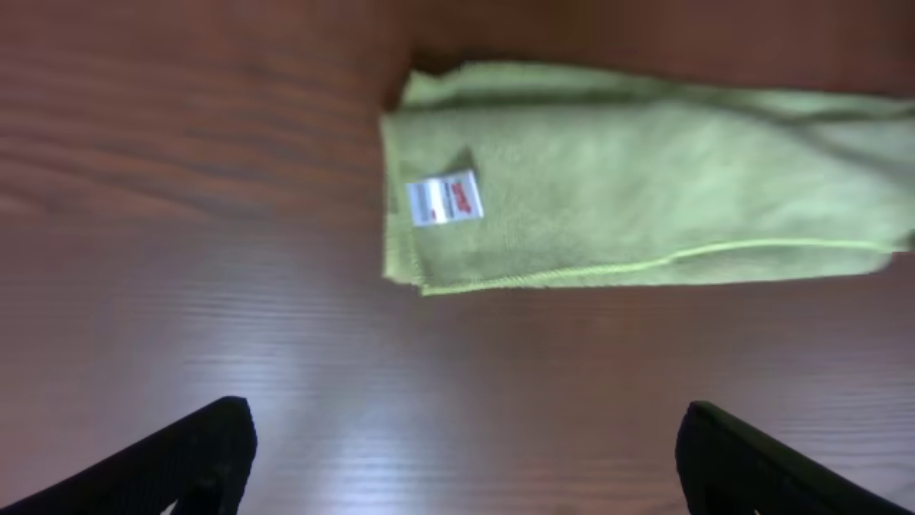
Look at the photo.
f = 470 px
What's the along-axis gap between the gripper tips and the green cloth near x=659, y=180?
178 millimetres.
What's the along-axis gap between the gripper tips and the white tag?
142 millimetres.
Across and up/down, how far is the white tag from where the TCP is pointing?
Left: 8 millimetres, up: 1 millimetre.
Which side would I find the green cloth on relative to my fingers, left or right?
Right.
